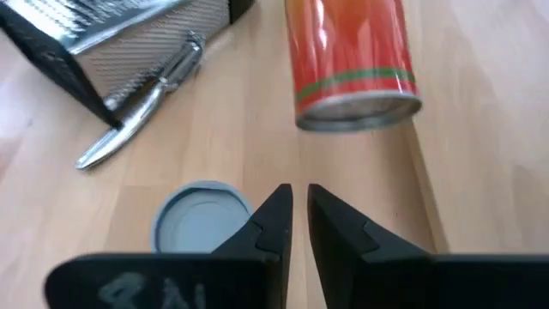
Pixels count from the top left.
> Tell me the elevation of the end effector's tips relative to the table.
I'd estimate 103 millimetres.
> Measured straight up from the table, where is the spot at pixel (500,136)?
Its height is 47 millimetres.
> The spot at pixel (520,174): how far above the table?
Its height is 47 millimetres.
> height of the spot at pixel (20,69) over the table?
Its height is 0 millimetres.
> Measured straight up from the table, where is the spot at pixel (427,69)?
Its height is 47 millimetres.
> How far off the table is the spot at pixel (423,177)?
Its height is 43 millimetres.
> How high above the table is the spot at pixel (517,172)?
It's 47 millimetres up.
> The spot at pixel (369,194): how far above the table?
It's 0 millimetres up.
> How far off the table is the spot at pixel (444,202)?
Its height is 47 millimetres.
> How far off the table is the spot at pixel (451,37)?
It's 48 millimetres up.
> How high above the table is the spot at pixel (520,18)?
Its height is 49 millimetres.
